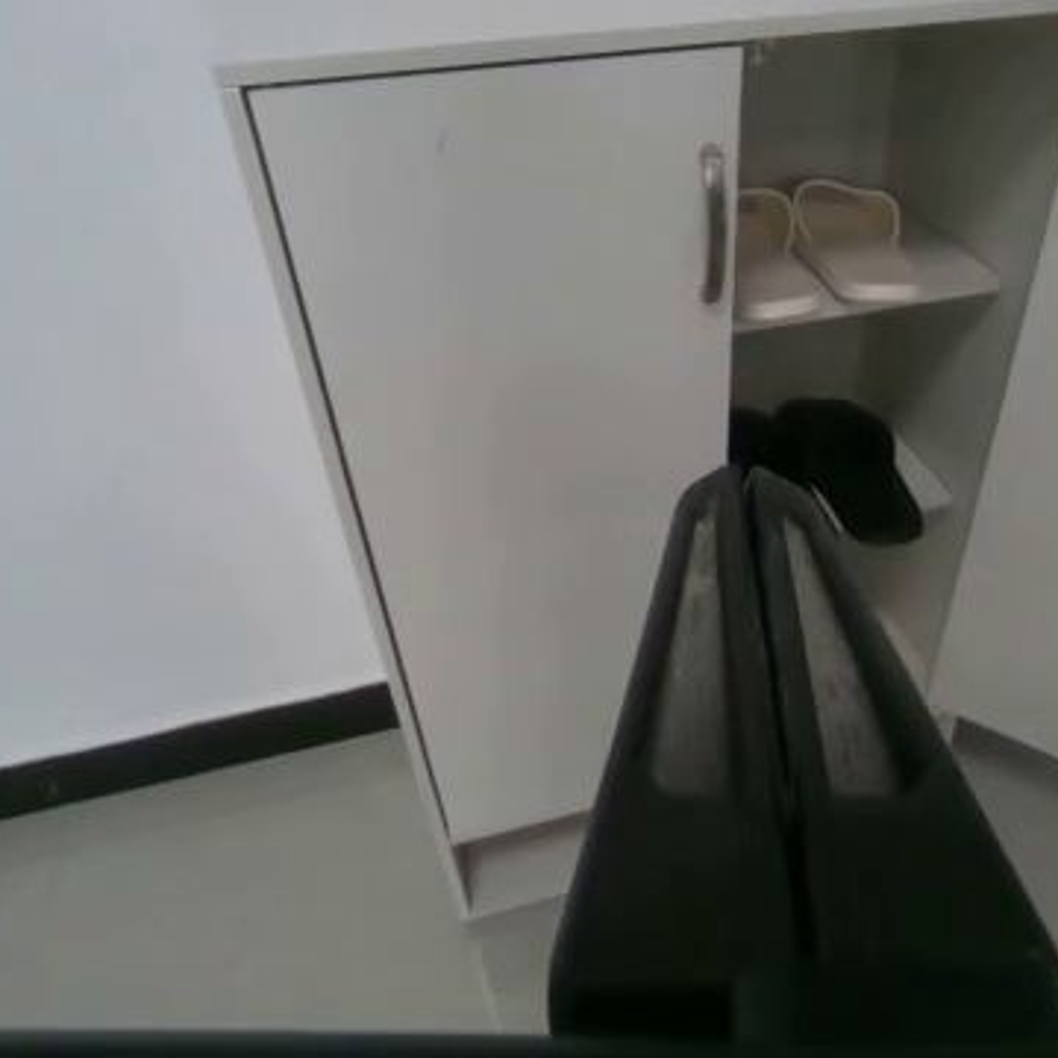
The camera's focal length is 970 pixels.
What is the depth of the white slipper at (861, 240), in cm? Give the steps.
Real span ≈ 7.2 cm
Opposite edges: (797, 240), (897, 240)
Apparent span = 897 − 797 = 100 px
Depth = focal length × real span ÷ apparent span = 970 × 7.2 ÷ 100 = 69.8 cm
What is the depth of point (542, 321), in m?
0.499
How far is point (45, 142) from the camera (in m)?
0.612
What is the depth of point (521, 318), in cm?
49.4
